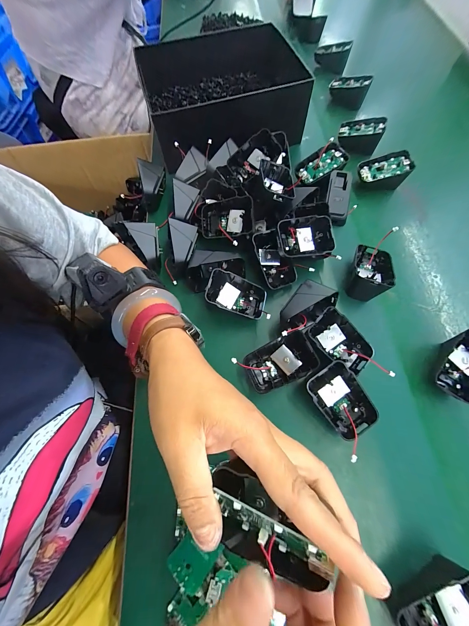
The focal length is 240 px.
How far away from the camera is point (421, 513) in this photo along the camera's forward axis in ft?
0.743

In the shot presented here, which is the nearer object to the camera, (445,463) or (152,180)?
(445,463)

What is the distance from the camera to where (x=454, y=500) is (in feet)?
0.734

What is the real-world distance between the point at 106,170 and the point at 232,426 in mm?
712

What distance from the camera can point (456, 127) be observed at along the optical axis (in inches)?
22.20

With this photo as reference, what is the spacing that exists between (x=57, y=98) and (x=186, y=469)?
89.9 cm

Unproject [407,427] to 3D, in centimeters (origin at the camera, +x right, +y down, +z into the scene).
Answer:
(18.4, 12.1, 25.5)

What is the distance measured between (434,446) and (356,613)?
205 mm

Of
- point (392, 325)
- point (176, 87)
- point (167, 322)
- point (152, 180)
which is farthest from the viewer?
point (176, 87)

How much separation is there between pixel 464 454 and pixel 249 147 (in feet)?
1.423

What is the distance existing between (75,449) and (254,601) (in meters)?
0.161

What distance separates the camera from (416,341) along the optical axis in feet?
0.942

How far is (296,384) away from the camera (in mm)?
271

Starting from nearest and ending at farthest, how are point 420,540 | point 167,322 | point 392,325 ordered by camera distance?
1. point 167,322
2. point 420,540
3. point 392,325

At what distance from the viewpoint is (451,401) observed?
0.252 m

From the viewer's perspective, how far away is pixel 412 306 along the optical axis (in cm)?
30.2

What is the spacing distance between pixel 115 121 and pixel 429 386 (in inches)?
35.55

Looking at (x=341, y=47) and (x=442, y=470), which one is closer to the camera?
(x=442, y=470)

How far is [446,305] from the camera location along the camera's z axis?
30.3 cm

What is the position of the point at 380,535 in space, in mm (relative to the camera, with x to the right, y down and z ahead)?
(137, 209, 227)

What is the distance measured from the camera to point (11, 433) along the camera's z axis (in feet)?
0.483

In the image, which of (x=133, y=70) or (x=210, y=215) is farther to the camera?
(x=133, y=70)

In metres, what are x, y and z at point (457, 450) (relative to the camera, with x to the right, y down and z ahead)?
(0.220, 0.135, 0.237)
